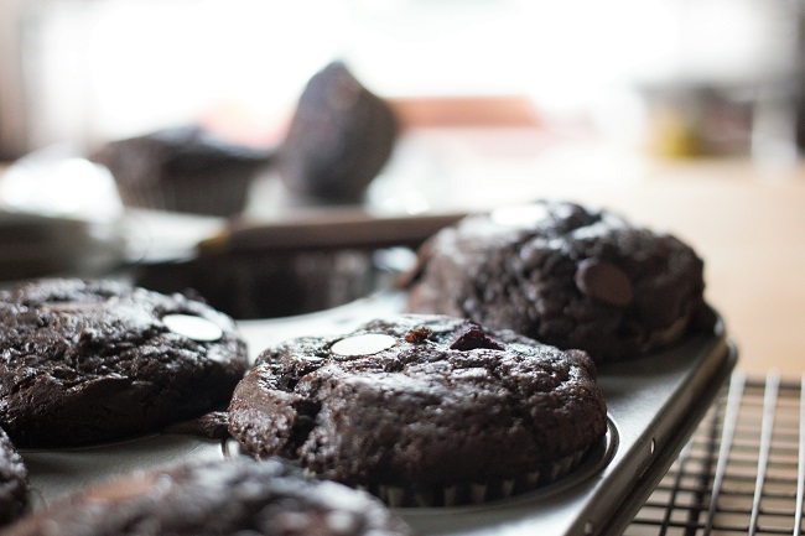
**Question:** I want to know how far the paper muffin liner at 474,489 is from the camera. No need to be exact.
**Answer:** 0.29 meters

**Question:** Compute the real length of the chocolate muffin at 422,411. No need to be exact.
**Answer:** 0.08 meters

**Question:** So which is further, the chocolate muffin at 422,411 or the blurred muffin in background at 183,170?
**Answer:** the blurred muffin in background

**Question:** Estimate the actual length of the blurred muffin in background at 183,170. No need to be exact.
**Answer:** 0.09 meters

